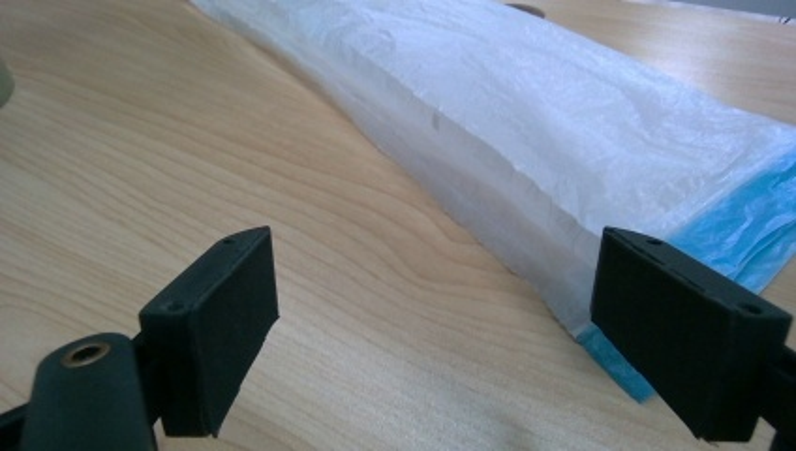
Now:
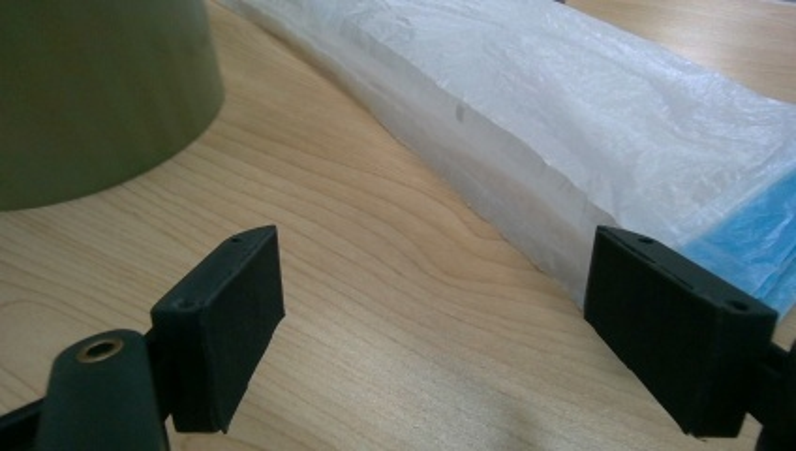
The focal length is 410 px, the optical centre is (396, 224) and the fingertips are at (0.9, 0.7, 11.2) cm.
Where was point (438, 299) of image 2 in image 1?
[412, 301]
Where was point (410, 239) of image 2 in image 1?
[387, 244]
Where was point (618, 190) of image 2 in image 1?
[585, 195]
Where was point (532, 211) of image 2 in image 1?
[503, 215]
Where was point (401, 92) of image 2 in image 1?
[382, 103]
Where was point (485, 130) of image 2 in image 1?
[459, 137]
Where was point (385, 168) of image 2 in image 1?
[365, 176]
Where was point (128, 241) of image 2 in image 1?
[113, 247]
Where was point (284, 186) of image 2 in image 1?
[266, 194]
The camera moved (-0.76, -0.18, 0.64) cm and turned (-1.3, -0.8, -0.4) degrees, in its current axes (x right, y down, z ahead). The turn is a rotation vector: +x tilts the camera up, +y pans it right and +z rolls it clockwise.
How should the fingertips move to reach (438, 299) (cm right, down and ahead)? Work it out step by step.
Same point in image 1: (412, 301)
Lens distortion: small
Without the rotation = (412, 301) rotated by (1.3, 0.8, 0.4) degrees = (417, 292)
Shift in x = 417 - 438 = -21 px
Pixels from centre = 417 - 396 = 21 px
Depth = (focal length * move right - pixels from centre * move ahead) / shift = (410 * (-0.76) - 21 * 0.64) / (-21) = (-311.6 - 13.44) / (-21) = -325.04 / (-21) = 15.5 cm
Right of the camera = (x - centre x) * depth / focal length = (438 - 396) * 15.5 / 410 = 1.6 cm
Down from the camera = (y - centre y) * depth / focal length = (299 - 224) * 15.5 / 410 = 2.8 cm
Offset = (right, down, depth) - fingertips = (1.6, 2.8, 15.5) - (0.9, 0.7, 11.2) = (0.7, 2.1, 4.3) cm
If I closed now, would that point be between the fingertips? no
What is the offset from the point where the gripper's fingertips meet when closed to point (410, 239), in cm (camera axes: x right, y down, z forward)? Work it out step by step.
Same point in image 1: (387, 244)
Lens distortion: small
Without the rotation = (387, 244) rotated by (1.3, 0.8, 0.4) degrees = (393, 235)
Shift in x = 393 - 410 = -17 px
Pixels from centre = 393 - 396 = -3 px
Depth = (focal length * move right - pixels from centre * move ahead) / shift = (410 * (-0.76) - (-3) * 0.64) / (-17) = (-311.6 - (-1.92)) / (-17) = -309.68 / (-17) = 18.2 cm
Right of the camera = (x - centre x) * depth / focal length = (410 - 396) * 18.2 / 410 = 0.6 cm
Down from the camera = (y - centre y) * depth / focal length = (239 - 224) * 18.2 / 410 = 0.7 cm
Offset = (right, down, depth) - fingertips = (0.6, 0.7, 18.2) - (0.9, 0.7, 11.2) = (-0.3, 0.0, 7.0) cm
If I closed now, would that point be between the fingertips? no
